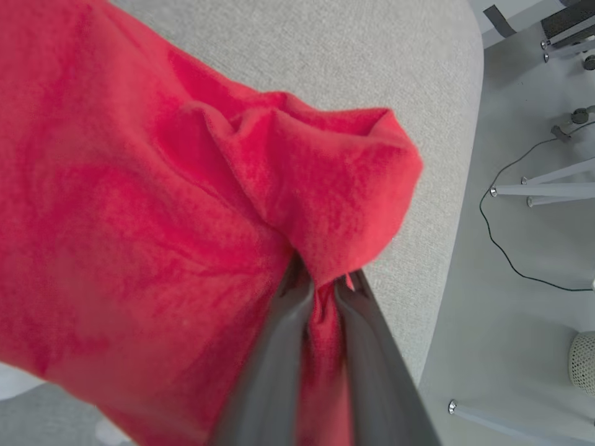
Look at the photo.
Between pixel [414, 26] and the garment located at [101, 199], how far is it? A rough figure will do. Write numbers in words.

Two hundred seventy-four millimetres

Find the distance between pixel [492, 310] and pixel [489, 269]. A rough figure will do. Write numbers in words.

One hundred fifty millimetres

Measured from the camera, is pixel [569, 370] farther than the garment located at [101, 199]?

Yes

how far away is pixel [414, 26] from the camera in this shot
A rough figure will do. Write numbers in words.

Two hundred fifty-two millimetres

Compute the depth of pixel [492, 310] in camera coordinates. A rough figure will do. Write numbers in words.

One thousand one hundred one millimetres

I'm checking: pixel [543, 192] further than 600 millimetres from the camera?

Yes

